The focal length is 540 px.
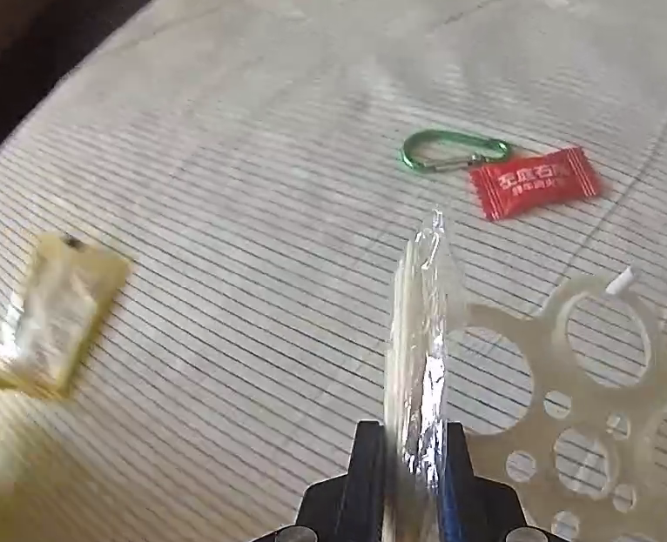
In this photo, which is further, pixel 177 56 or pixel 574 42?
pixel 177 56

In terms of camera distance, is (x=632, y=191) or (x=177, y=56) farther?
(x=177, y=56)

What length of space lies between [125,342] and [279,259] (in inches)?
2.76

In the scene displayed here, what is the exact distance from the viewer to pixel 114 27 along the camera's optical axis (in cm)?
75.4

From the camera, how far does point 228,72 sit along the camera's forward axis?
0.877ft

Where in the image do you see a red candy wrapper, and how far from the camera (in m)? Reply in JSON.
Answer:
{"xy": [536, 183], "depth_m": 0.189}

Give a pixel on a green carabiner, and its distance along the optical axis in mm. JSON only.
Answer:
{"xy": [449, 152], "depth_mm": 207}

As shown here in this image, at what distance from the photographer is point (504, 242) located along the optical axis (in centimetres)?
18.2

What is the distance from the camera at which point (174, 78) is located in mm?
278

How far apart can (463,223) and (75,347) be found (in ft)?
0.539

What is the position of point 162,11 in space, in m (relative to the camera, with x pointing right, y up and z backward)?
(-0.121, 0.176, -0.324)

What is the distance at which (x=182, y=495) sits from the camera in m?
0.165

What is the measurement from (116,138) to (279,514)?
8.19 inches

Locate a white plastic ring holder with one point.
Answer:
(593, 404)

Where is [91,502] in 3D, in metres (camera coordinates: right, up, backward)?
(-0.092, -0.083, -0.170)

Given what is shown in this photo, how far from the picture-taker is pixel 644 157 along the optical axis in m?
0.185

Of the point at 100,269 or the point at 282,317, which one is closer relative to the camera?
the point at 282,317

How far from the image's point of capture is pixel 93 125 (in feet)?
0.912

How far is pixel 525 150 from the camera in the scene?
0.200 meters

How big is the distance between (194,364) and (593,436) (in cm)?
13.7
